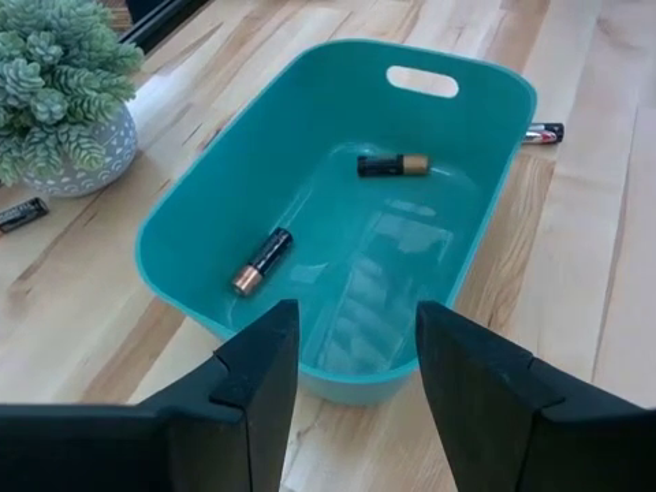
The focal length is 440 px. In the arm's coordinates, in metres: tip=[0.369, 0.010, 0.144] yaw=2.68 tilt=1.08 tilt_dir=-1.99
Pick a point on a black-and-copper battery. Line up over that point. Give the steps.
Black-and-copper battery: pixel (250, 275)
Spot straight below the gripper: (365, 478)
Error right in the image ≈ -0.059 m
Error up in the image ≈ 0.106 m
Image right, in the arm's axes = (cos(yaw), sin(yaw)) = (cos(2.68), sin(2.68)) = (-0.895, 0.445)
Image up, in the arm's axes = (-sin(yaw), cos(yaw)) = (-0.445, -0.895)
Move = error right × image right + error up × image up = -0.059 × (-0.895, 0.445) + 0.106 × (-0.445, -0.895) = (0.006, -0.121) m
Goal = tip + move = (0.369, 0.010) + (0.006, -0.121) = (0.375, -0.111) m
Distance to move = √(0.006² + (-0.121)²) = 0.121 m
Lined up before moving (within 0.02 m)? 0.121 ≥ 0.02, so no
